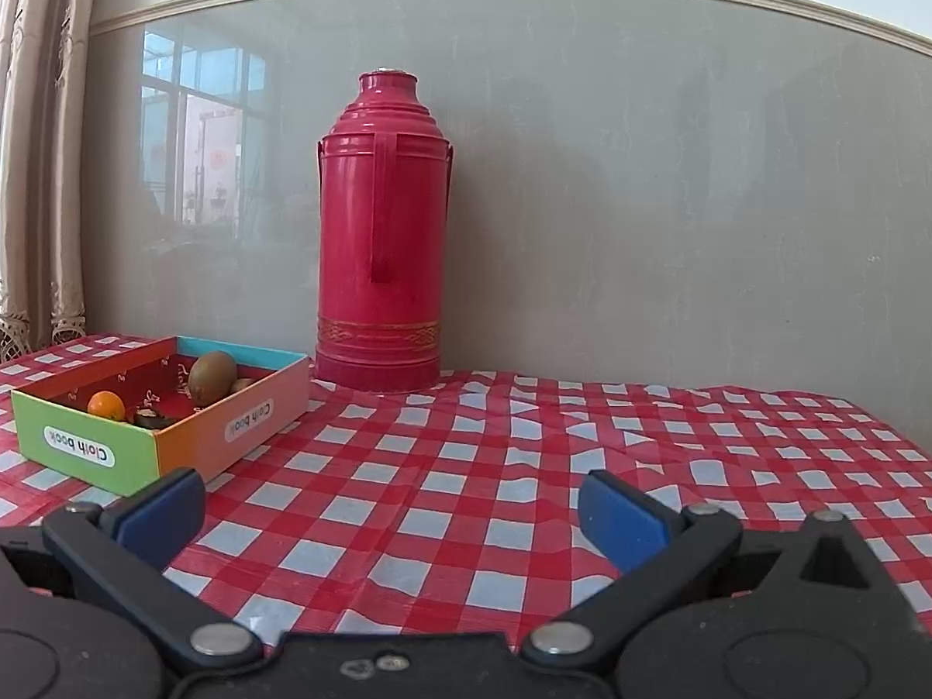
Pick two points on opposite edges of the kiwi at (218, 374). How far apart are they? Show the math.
True size ≈ 5.5 cm
Edge pixels: (187, 389), (237, 365)
Size in the image = √((237 − 187)² + (389 − 365)²) = 55 px
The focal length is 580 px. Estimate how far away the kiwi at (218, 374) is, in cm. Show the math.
Depth = focal length × true size ÷ size in the image = 580 × 5.5 ÷ 55 = 58.0 cm
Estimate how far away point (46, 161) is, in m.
0.785
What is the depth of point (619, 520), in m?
0.107
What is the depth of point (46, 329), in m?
0.829
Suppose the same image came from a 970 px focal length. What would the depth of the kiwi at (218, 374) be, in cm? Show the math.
Depth = focal length × true size ÷ size in the image = 970 × 5.5 ÷ 55 = 97.0 cm
